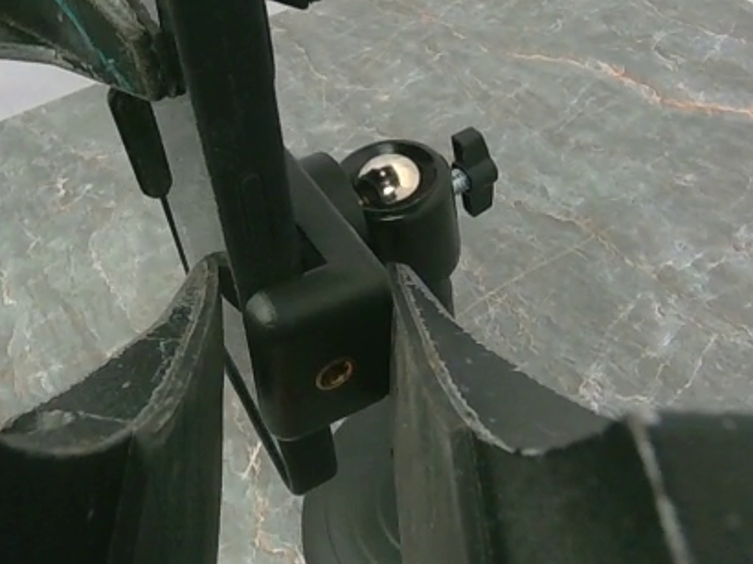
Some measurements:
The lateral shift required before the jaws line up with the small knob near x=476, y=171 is 2.1 inches right.
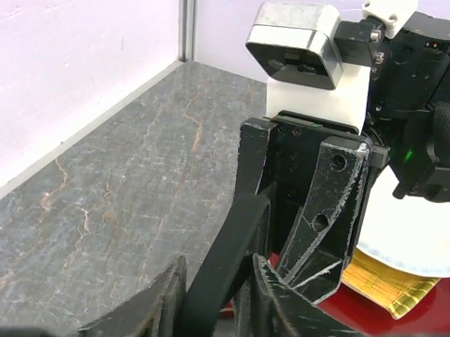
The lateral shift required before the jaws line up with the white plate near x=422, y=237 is 9.9 inches right.
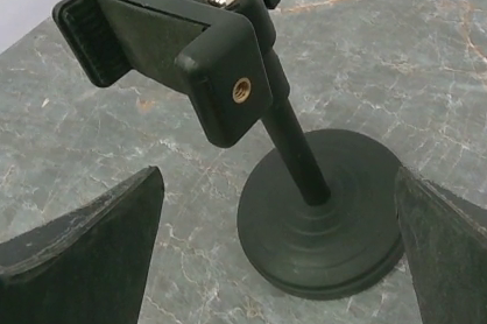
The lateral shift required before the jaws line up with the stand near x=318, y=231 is 0.9 inches right.
